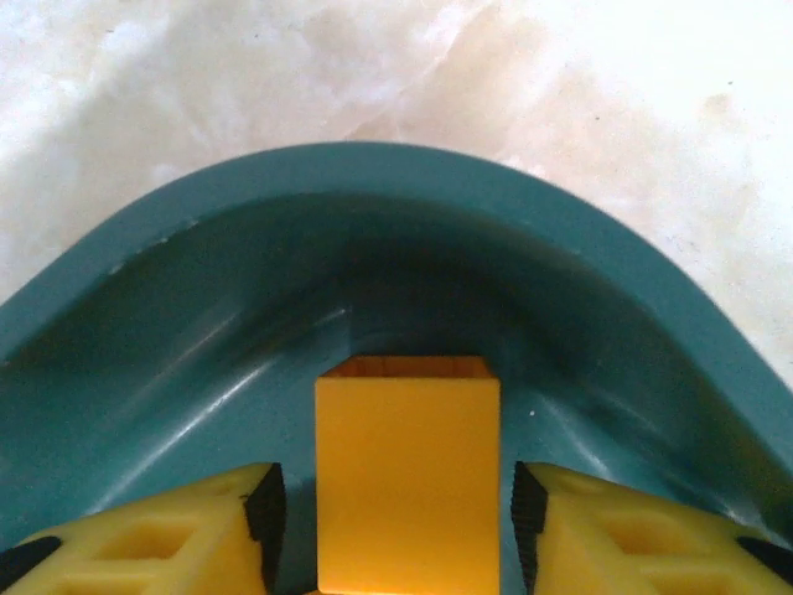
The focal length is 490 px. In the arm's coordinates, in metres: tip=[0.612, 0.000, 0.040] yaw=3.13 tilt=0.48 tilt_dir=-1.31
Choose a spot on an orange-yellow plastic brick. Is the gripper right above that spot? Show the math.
Orange-yellow plastic brick: at (407, 459)
Spot straight below the gripper: (399, 486)
Gap right in the picture ≈ 0.003 m
Gap up in the picture ≈ 0.009 m
Picture right, in the arm's axes = (cos(yaw), sin(yaw)) = (cos(3.13), sin(3.13)) = (-1.000, 0.012)
Picture up, in the arm's axes = (-sin(yaw), cos(yaw)) = (-0.012, -1.000)
Move = gap right * picture right + gap up * picture up = 0.003 * (-1.000, 0.012) + 0.009 * (-0.012, -1.000) = (-0.003, -0.009) m
New position = tip + move = (0.612, 0.000) + (-0.003, -0.009) = (0.609, -0.009) m
Length of the move = sqrt((-0.003)^2 + (-0.009)^2) = 0.009 m
Lined up (within 0.02 m)? 0.009 < 0.02, so yes
